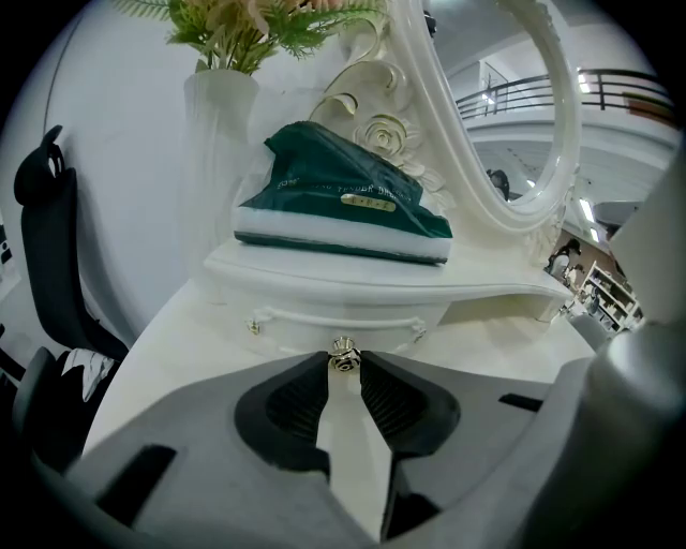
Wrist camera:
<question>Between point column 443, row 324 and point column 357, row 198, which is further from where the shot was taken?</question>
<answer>Point column 443, row 324.</answer>
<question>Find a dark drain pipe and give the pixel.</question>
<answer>Dark drain pipe not visible.</answer>
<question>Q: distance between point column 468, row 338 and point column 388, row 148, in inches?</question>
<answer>10.3in.</answer>
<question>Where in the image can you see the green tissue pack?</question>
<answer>column 344, row 197</answer>
